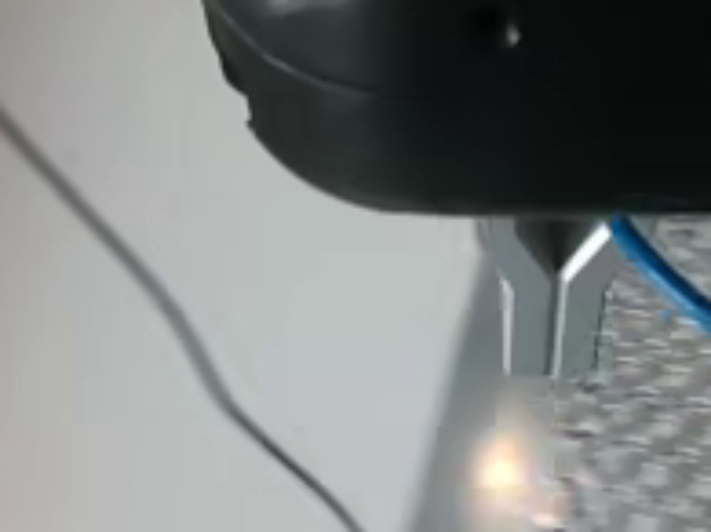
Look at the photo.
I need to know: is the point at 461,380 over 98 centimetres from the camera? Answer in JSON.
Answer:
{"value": false}
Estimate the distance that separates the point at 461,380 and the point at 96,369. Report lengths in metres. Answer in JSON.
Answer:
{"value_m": 0.183}
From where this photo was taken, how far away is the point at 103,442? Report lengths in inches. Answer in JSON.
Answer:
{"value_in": 20.5}
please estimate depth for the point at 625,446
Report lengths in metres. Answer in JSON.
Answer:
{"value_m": 0.419}
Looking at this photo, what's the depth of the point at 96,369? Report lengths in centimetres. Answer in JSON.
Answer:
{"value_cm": 53.6}
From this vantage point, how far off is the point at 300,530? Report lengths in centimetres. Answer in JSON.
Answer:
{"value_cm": 46.4}
